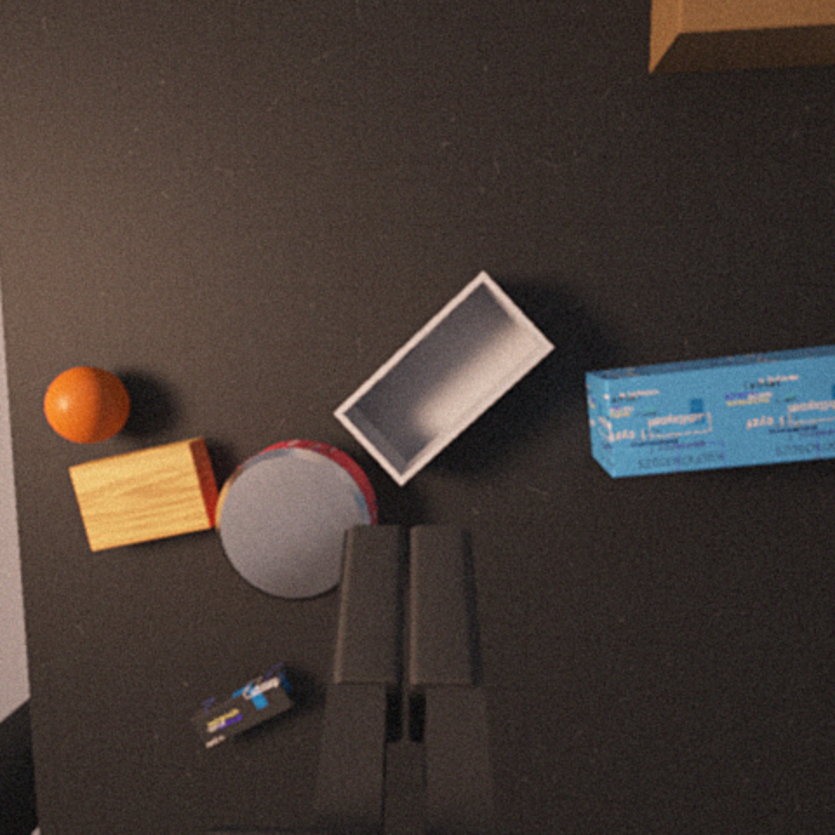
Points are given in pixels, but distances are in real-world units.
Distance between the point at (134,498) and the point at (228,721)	141 millimeters
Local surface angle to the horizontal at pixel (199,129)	0 degrees
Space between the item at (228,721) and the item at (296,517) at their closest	52 millimeters
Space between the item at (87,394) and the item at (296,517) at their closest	69 millimeters
